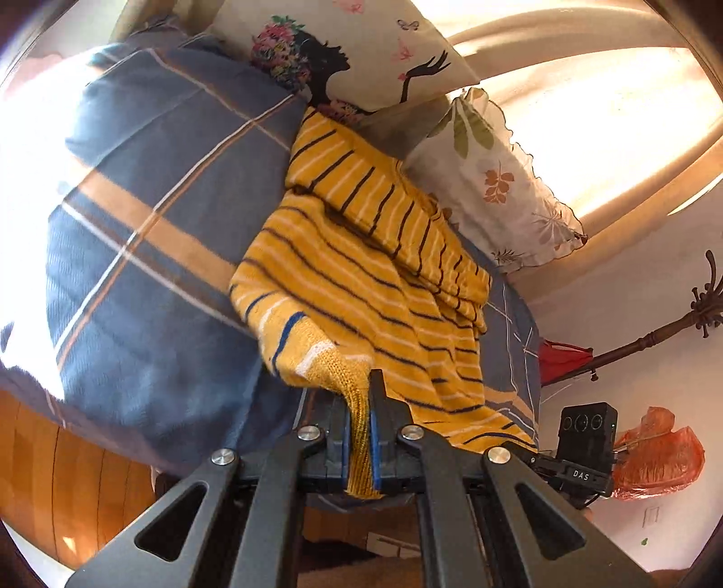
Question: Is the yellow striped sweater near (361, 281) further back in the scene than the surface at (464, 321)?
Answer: no

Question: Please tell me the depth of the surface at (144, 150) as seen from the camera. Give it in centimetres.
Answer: 15.5 cm

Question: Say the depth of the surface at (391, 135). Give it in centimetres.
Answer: 42.9 cm

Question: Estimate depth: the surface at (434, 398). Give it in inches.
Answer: 10.1 in

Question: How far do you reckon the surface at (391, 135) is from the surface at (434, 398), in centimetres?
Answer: 43.1 cm

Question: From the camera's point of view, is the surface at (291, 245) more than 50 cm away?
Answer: no

